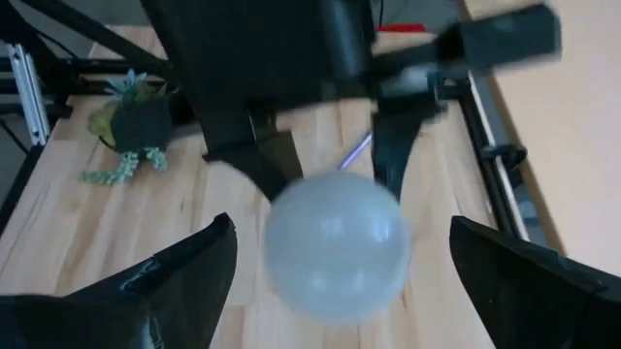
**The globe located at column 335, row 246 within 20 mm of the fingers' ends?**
Yep

